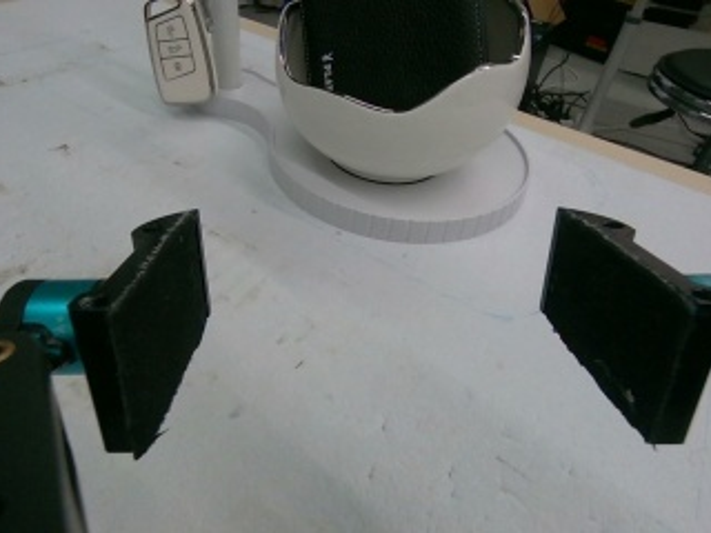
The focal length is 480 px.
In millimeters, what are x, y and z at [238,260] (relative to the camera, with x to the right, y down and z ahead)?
(-58, -3, 238)

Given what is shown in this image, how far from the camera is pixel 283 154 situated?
290mm

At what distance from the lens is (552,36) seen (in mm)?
2578

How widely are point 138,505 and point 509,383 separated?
14.5 centimetres

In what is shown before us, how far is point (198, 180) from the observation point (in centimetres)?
28.6

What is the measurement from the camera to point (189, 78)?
0.322m

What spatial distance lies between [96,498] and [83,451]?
1.8cm

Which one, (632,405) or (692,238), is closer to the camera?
(632,405)

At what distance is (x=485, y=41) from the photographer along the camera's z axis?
9.01 inches

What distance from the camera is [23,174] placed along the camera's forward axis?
0.274 meters

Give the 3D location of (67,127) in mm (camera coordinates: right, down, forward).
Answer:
(-194, -94, 317)

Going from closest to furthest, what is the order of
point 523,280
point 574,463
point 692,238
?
point 574,463
point 523,280
point 692,238

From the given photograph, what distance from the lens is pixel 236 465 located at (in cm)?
16.5

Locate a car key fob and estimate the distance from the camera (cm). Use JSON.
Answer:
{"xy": [178, 49], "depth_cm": 30.9}

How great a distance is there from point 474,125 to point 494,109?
0.039 ft

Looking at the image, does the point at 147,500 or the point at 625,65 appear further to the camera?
the point at 625,65

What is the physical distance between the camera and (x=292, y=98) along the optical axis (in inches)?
9.63
